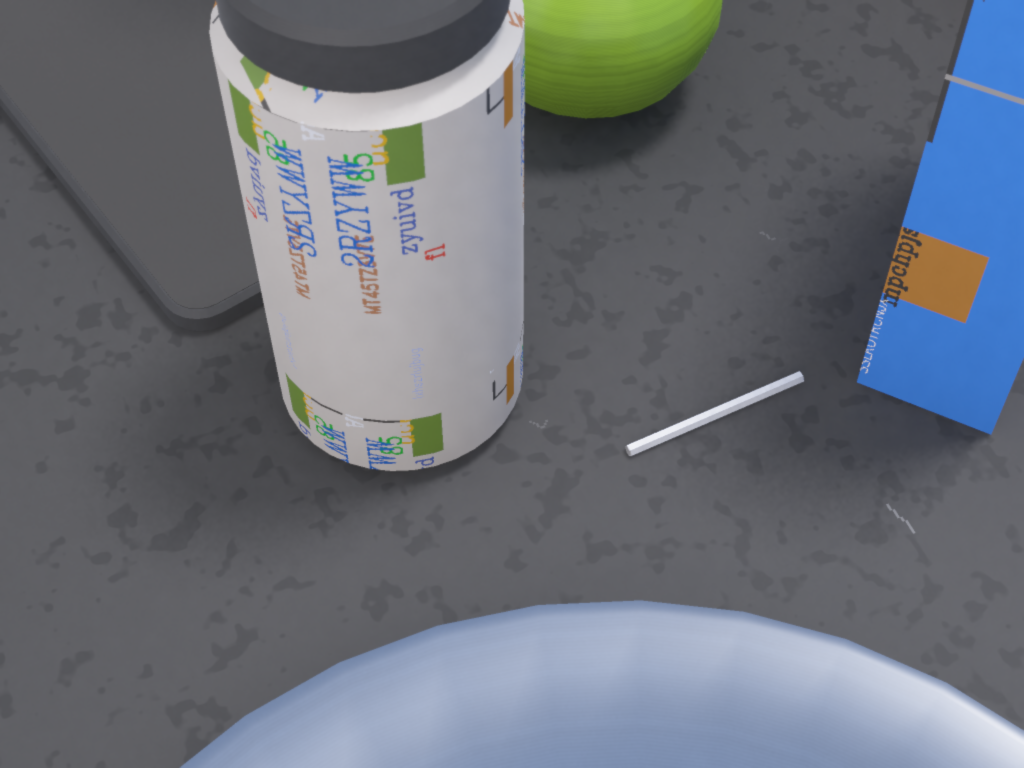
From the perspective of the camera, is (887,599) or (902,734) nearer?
(902,734)

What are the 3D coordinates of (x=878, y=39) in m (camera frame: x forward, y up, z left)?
(0.480, 0.102, -0.109)

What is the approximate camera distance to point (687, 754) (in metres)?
0.337

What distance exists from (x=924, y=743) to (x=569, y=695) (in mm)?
74

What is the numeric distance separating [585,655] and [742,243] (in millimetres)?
139

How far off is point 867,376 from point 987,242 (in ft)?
0.202

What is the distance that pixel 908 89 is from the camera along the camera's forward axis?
0.467 meters

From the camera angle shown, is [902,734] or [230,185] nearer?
[902,734]

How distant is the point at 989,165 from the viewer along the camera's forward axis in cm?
33.3

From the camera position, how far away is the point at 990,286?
1.177 ft

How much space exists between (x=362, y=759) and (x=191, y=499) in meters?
0.086

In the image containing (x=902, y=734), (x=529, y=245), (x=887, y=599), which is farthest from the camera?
(x=529, y=245)

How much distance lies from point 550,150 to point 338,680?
17.8cm

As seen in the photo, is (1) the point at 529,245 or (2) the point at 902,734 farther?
(1) the point at 529,245

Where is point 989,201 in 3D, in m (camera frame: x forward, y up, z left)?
(0.340, 0.038, -0.100)

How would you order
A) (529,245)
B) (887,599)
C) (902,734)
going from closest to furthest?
(902,734), (887,599), (529,245)

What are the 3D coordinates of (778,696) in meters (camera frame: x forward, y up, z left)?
(0.340, -0.065, -0.056)

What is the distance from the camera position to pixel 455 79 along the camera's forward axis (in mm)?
295

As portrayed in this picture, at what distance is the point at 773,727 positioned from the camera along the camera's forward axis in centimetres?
33.7

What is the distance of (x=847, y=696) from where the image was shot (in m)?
0.338

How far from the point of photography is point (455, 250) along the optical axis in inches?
12.86

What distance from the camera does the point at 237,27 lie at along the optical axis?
28.9 cm
